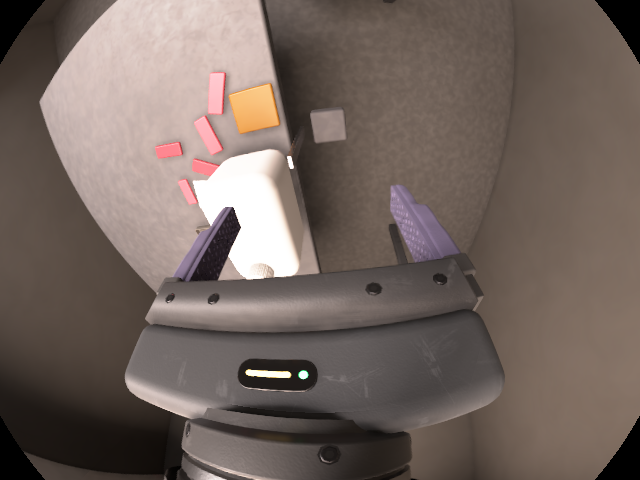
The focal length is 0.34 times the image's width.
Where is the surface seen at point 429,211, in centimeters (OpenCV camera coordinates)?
(5.9, -1.5, 10.8)

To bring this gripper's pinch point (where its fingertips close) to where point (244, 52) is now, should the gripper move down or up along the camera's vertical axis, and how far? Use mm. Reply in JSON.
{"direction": "up", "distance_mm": 473}

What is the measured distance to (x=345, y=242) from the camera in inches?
74.24

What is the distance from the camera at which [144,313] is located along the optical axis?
1.887m

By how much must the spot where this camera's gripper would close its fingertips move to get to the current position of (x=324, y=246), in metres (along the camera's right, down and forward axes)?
(0.046, 0.080, 1.777)

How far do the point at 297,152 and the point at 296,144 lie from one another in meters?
0.017

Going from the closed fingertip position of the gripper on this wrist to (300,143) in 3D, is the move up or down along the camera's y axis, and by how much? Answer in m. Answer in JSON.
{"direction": "up", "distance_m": 0.191}

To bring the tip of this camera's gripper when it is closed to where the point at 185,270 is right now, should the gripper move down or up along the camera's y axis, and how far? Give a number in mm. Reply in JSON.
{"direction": "down", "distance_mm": 39}

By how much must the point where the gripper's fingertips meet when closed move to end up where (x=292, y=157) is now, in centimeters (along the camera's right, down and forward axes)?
(-4.2, -12.2, 21.7)

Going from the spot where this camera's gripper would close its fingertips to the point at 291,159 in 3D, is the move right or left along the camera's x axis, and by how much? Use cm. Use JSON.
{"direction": "left", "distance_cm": 4.4}

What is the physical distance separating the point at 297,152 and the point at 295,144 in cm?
1.7

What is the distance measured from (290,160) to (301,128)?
19.1 cm

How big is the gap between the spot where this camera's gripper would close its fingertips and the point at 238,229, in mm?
57

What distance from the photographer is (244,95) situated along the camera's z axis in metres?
0.486

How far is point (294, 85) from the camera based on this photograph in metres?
1.035

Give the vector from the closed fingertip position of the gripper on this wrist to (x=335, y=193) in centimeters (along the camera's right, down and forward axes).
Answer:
(11.7, -31.0, 139.9)

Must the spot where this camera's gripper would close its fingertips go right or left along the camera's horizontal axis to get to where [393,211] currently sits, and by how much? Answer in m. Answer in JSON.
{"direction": "right", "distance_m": 0.055}

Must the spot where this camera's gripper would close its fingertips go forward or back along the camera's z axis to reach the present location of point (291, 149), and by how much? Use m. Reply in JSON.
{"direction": "forward", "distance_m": 0.237}

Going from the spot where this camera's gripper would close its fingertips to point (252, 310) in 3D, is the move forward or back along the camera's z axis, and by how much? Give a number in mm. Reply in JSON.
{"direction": "back", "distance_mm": 91}

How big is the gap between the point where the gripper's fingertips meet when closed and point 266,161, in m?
0.424
